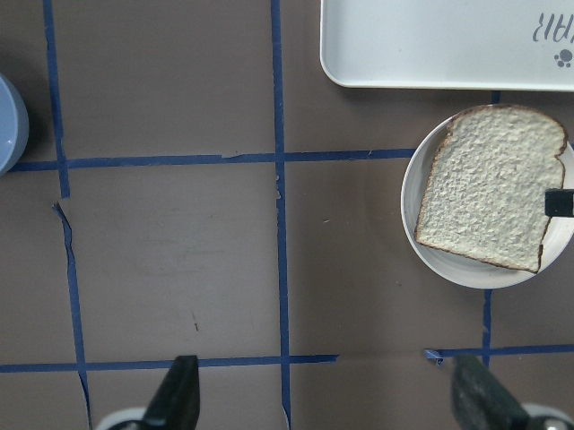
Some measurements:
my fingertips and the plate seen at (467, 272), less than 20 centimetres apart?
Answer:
nope
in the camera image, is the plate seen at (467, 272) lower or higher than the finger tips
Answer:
higher
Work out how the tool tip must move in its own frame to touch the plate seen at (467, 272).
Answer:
18.7 centimetres right, 4.1 centimetres down and 31.0 centimetres forward
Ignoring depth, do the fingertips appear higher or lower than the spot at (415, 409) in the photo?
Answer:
higher
